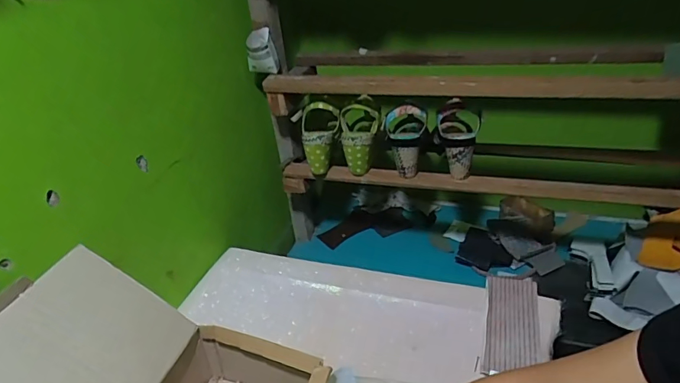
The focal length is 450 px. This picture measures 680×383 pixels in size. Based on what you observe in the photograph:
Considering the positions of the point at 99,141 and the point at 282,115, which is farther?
the point at 282,115

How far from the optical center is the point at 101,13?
0.61 m

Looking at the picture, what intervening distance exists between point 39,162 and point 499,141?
873 millimetres

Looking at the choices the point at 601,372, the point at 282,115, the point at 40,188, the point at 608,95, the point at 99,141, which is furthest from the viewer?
the point at 282,115

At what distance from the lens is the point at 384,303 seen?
2.502 feet

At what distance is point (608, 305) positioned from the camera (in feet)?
2.87

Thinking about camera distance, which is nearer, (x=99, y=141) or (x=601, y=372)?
(x=601, y=372)

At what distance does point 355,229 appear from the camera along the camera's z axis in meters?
1.20

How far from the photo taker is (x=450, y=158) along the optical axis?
0.86m

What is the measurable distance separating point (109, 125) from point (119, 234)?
0.522 feet

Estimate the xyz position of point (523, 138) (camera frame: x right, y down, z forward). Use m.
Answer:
(0.413, -0.120, 1.018)

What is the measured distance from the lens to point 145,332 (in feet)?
1.89

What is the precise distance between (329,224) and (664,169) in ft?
2.55

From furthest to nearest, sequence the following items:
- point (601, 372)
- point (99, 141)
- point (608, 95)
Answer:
point (608, 95) → point (99, 141) → point (601, 372)

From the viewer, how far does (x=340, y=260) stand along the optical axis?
3.692ft

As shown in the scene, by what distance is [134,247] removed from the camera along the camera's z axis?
2.316ft

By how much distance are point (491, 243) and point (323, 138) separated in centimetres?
47.7

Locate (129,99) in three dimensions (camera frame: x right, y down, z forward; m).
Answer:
(-0.313, -0.136, 0.677)

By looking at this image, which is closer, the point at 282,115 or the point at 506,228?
the point at 282,115

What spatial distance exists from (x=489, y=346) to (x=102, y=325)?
531 mm

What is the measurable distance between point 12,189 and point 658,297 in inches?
41.39

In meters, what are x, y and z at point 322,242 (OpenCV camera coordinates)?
(-0.044, 0.130, 1.155)

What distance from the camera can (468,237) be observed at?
108.4 cm
